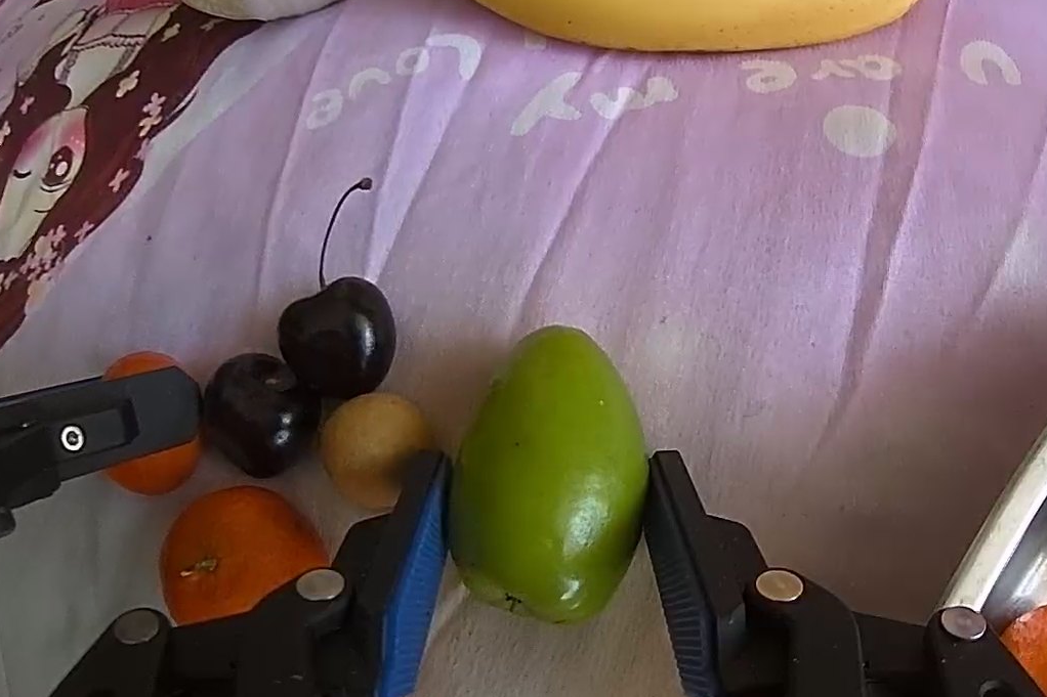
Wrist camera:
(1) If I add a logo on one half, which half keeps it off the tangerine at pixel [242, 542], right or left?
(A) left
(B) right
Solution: B
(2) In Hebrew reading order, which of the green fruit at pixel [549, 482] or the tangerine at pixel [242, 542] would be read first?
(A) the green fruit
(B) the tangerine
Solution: A
